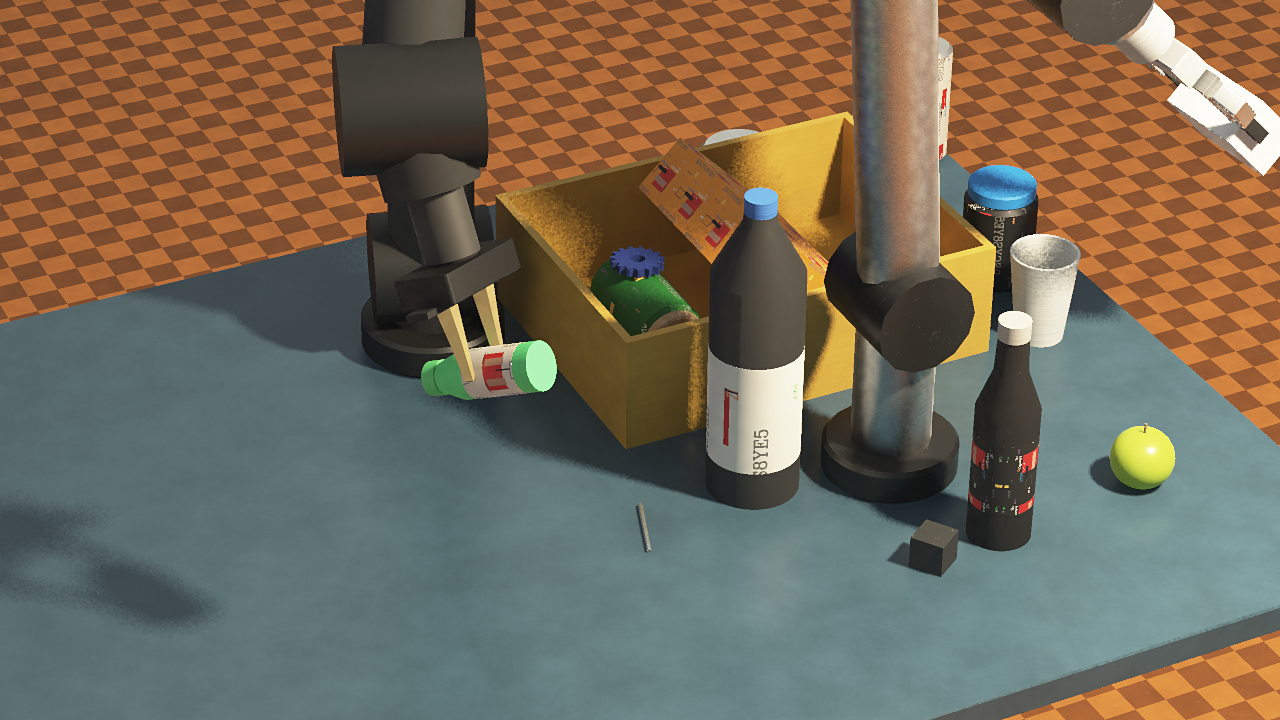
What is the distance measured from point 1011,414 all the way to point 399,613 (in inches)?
22.50

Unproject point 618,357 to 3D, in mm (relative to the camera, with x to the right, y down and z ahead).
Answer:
(-20, -2, 3240)

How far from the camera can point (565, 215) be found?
347.9cm

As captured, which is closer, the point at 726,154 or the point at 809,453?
the point at 809,453

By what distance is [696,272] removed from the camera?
11.617 ft

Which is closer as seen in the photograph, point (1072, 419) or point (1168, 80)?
point (1072, 419)

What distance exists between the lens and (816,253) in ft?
11.34

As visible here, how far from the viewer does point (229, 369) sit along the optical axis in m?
3.39

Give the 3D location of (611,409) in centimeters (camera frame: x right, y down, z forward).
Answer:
(-2.7, 4.7, 328.8)

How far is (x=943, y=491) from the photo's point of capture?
3225mm

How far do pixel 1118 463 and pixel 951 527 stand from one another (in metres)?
0.17

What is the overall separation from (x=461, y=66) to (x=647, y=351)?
0.52 meters

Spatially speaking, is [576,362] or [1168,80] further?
[1168,80]

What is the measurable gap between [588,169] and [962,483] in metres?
1.91

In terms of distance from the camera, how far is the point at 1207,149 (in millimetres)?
5128

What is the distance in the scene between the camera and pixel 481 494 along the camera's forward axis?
10.548 feet

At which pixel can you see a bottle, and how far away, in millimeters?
(755, 361), 3108 millimeters

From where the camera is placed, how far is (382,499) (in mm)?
3207
